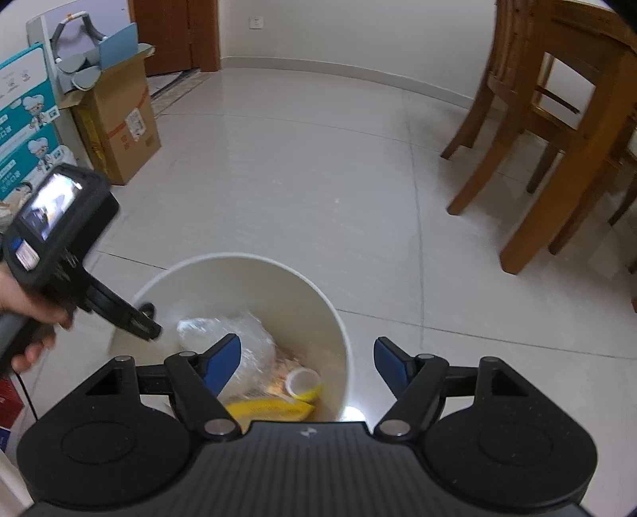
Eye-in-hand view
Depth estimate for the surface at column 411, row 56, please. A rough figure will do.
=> 1217 millimetres
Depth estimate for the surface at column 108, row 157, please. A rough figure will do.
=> 674 millimetres
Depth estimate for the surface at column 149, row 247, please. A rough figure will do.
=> 625 millimetres
